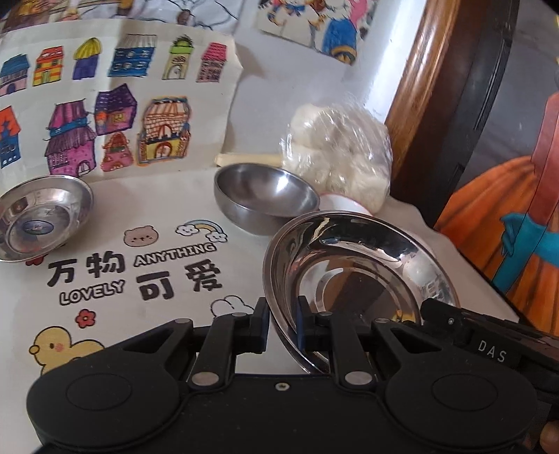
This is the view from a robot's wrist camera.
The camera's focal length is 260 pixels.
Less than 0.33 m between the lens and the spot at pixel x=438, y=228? No.
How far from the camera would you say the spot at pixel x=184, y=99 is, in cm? 31.2 cm.
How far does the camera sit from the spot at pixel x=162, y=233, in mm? 262 mm.
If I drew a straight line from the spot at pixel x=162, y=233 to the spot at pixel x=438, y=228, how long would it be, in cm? 72.6 cm.
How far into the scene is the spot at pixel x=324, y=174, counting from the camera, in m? 0.415 m.
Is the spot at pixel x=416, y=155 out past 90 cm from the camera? No.
